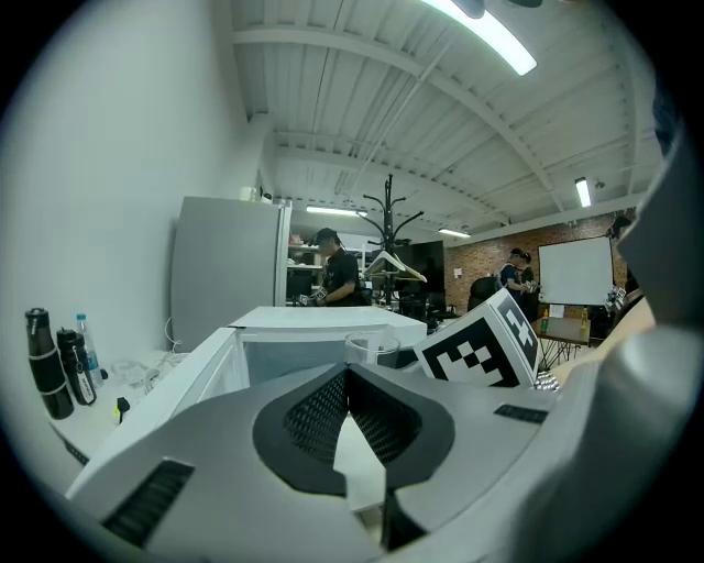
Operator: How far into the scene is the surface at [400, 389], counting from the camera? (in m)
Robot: 0.070 m
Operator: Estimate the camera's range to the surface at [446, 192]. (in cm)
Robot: 270.1 cm
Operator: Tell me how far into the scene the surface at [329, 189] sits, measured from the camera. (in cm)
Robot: 308.7 cm
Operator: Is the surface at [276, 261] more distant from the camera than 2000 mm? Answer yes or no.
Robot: no
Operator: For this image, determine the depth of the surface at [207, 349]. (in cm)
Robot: 17.3 cm
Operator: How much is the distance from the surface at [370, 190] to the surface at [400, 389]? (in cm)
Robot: 349.2 cm
